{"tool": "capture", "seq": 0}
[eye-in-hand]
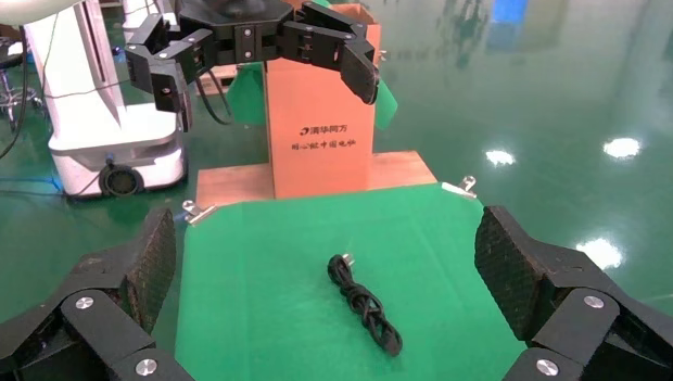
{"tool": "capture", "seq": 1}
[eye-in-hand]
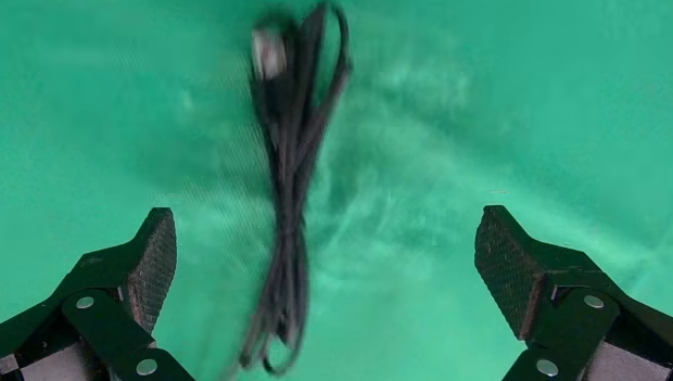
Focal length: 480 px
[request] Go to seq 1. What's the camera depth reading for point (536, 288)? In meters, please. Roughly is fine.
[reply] 0.1
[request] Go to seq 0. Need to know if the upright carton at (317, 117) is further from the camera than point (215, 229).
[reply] Yep.
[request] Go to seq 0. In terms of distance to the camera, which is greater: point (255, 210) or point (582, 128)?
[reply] point (582, 128)
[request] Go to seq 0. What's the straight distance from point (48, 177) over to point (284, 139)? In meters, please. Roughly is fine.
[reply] 1.5
